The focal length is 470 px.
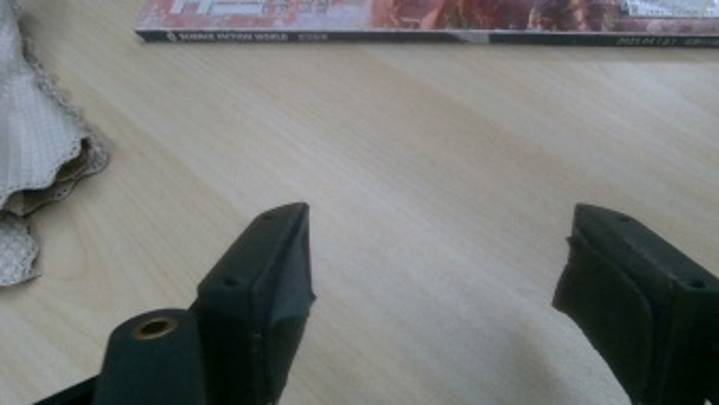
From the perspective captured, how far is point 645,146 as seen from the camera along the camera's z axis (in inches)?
5.83

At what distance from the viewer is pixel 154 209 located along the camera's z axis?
0.507 feet

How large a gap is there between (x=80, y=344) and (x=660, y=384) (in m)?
0.14

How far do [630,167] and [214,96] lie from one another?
0.15m

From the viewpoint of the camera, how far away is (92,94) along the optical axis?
189mm

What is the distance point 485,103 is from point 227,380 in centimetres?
13.1

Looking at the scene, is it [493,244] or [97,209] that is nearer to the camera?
[493,244]

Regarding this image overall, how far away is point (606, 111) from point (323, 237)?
0.11m

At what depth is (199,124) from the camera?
17.2cm

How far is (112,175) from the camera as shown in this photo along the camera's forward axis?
165mm

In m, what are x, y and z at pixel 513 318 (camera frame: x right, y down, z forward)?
(0.043, 0.032, 0.126)

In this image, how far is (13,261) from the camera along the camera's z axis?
156mm

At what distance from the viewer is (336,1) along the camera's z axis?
0.638ft

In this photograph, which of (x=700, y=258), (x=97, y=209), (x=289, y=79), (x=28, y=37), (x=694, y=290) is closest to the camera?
(x=694, y=290)

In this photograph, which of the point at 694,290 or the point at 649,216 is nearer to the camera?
the point at 694,290

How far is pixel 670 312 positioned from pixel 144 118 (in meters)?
0.17

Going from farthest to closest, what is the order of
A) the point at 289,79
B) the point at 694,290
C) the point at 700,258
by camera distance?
the point at 289,79
the point at 700,258
the point at 694,290

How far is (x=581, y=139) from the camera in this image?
0.499 feet

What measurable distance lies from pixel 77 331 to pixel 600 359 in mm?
146

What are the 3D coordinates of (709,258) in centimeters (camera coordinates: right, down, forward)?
(10.2, 1.7, 12.7)

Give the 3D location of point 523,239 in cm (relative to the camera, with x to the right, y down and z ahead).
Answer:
(5.0, 1.1, 13.7)

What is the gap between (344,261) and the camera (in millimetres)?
137

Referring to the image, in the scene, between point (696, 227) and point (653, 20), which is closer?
point (696, 227)
